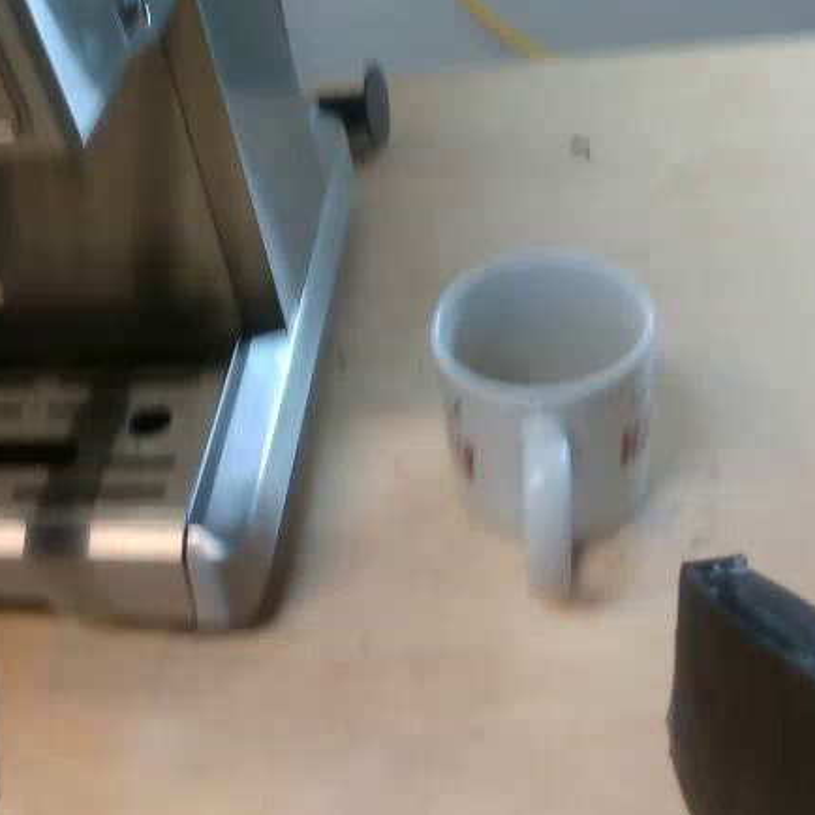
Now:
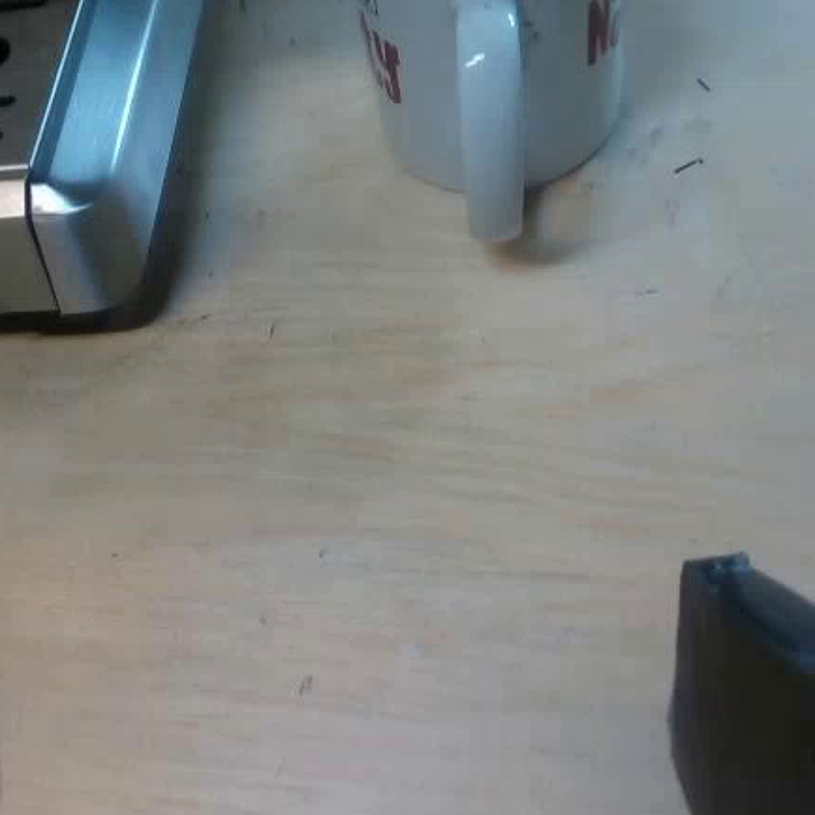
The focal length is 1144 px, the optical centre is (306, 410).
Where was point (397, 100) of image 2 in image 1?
[471, 478]
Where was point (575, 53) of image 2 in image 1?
[611, 460]
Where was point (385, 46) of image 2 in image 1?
[465, 446]
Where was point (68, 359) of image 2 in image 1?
[197, 659]
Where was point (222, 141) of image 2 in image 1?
[324, 479]
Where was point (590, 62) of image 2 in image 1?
[622, 465]
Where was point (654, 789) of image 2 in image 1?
out of view
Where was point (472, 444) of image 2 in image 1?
[525, 760]
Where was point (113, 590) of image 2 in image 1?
out of view
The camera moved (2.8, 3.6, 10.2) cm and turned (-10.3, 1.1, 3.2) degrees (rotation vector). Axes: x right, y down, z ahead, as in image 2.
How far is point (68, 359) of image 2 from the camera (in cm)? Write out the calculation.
Match in image 1: (197, 659)
Lens distortion: small
Corrected for the turn = (197, 659) rotated by (10.3, -1.1, -3.2) degrees = (186, 456)
Shift in x = 186 - 68 = 118 px
Pixels from centre = 186 - 306 = -120 px
Depth = (focal length · move right - pixels from centre · move ahead) / shift = (1144 · 2.8 - (-120) · 10.2) / 118 = (3203.2 - (-1224)) / 118 = 4427.2 / 118 = 37.5 cm
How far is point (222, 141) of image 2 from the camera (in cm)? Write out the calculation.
Match in image 1: (324, 479)
Lens distortion: small
Corrected for the turn = (324, 479) rotated by (10.3, -1.1, -3.2) degrees = (300, 272)
Shift in y = 272 - 141 = 131 px
Pixels from centre = 272 - 410 = -138 px
Depth = (focal length · move down - pixels from centre · move ahead) / shift = (1144 · 3.6 - (-138) · 10.2) / 131 = (4118.4 - (-1407.6)) / 131 = 5526 / 131 = 42.2 cm
